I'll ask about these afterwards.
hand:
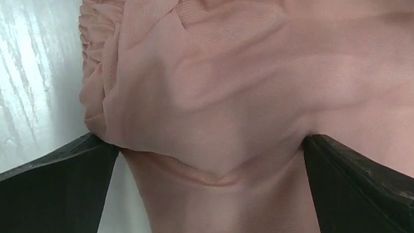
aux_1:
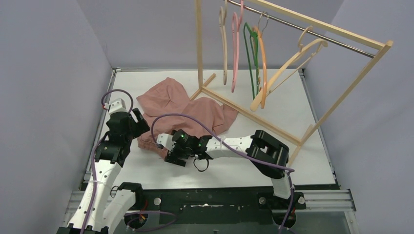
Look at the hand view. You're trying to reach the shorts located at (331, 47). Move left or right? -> Right, judging by the image.
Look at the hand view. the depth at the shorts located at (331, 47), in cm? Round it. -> 14 cm, roughly.
